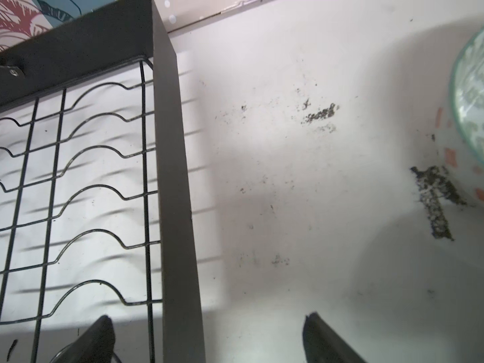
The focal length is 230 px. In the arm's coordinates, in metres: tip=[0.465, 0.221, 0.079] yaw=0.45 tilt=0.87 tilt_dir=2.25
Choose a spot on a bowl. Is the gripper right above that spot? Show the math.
Bowl: pixel (474, 116)
Where the gripper would land: (231, 312)
Gap right in the image ≈ 0.159 m
Gap up in the image ≈ 0.106 m
Image right, in the arm's axes = (cos(yaw), sin(yaw)) = (cos(0.45), sin(0.45)) = (0.900, 0.435)
Image up, in the arm's axes = (-sin(yaw), cos(yaw)) = (-0.435, 0.900)
Move = gap right * image right + gap up * image up = 0.159 * (0.900, 0.435) + 0.106 * (-0.435, 0.900) = (0.097, 0.165) m
Goal = tip + move = (0.465, 0.221) + (0.097, 0.165) = (0.562, 0.386) m
Length of the move = sqrt(0.097^2 + 0.165^2) = 0.191 m
Lined up (within 0.02 m)? 0.191 >= 0.02, so no
